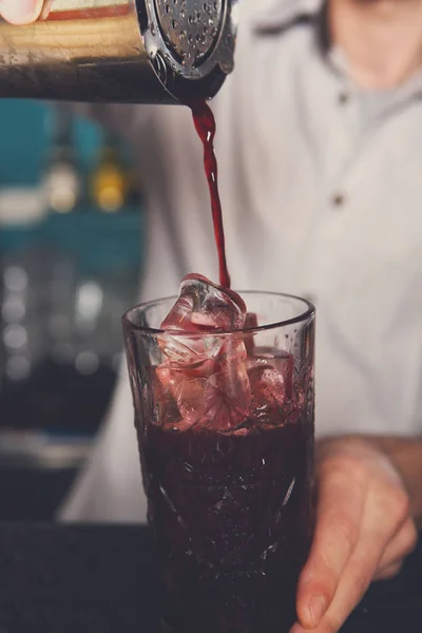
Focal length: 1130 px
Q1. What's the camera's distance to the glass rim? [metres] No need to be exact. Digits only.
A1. 0.48

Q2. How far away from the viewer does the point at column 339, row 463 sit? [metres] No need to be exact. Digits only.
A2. 0.56

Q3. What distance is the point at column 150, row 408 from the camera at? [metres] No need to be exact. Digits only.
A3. 0.50

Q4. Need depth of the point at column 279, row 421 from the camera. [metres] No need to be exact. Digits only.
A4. 0.50

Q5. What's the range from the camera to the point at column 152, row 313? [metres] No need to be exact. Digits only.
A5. 0.55

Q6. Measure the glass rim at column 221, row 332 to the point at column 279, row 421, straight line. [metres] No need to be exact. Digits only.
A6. 0.05

